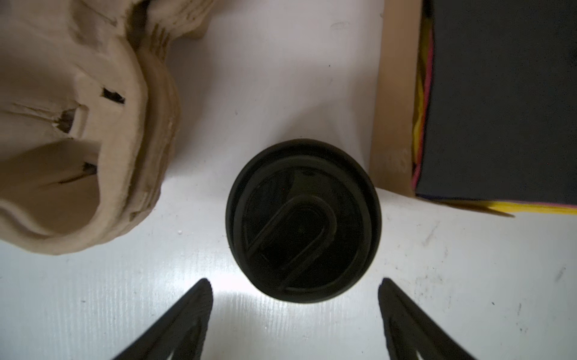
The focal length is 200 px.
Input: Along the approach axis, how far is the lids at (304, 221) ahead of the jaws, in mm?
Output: 21 millimeters.
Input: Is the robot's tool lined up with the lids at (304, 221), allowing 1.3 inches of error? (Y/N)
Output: Y.
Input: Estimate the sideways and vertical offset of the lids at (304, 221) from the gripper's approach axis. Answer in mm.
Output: Right: 6 millimeters and up: 21 millimeters.
